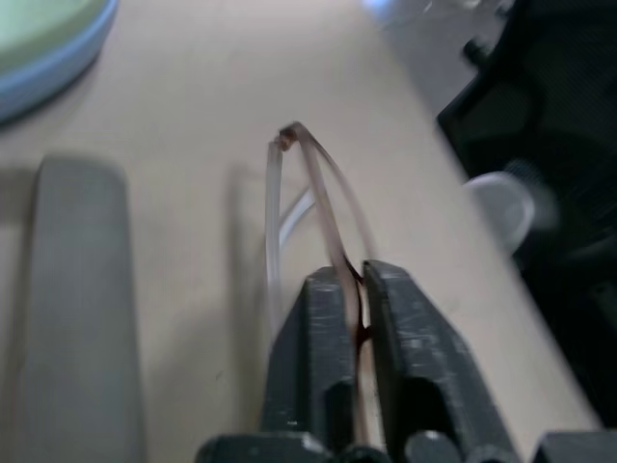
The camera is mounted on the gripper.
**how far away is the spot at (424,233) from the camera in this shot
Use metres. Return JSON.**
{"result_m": 0.157}

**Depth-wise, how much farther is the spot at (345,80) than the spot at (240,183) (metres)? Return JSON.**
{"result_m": 0.048}

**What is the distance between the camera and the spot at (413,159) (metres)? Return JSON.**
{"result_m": 0.178}

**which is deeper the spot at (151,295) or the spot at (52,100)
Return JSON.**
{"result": "spot at (52,100)"}

